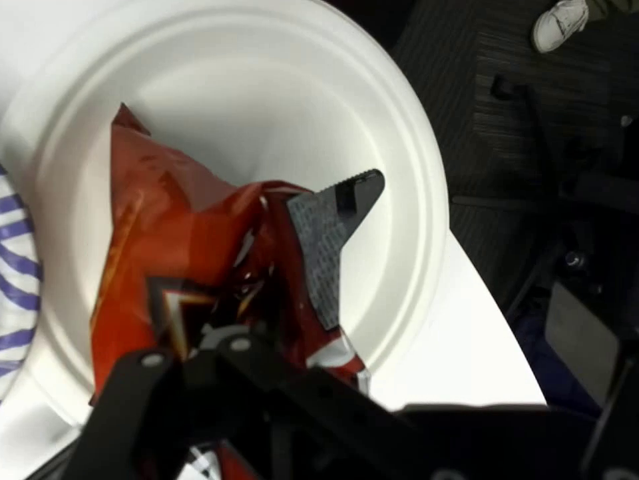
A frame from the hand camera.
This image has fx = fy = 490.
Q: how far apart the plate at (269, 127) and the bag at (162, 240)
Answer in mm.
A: 114
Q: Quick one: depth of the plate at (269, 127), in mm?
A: 241
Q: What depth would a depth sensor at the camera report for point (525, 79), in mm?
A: 1344
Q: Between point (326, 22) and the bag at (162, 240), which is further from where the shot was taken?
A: point (326, 22)
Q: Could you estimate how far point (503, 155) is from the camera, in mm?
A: 1333
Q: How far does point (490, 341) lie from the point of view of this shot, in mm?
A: 339
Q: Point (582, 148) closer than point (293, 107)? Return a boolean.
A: False
